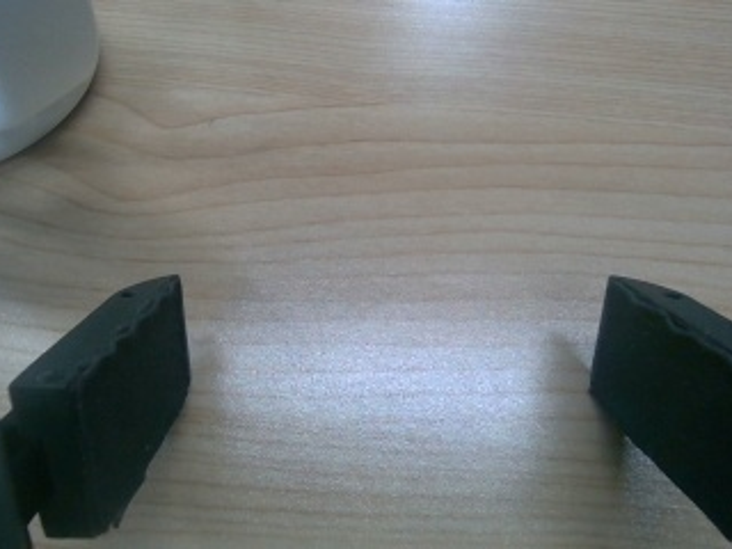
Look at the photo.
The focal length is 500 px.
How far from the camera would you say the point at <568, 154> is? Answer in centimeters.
13.4 cm.
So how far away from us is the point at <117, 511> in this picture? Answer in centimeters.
6.7 cm.
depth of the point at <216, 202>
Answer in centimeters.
12.3 cm.
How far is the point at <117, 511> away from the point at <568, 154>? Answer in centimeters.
12.8 cm.
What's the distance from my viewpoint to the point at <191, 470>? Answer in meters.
0.094 m.
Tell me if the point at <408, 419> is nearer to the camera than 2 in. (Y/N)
N.
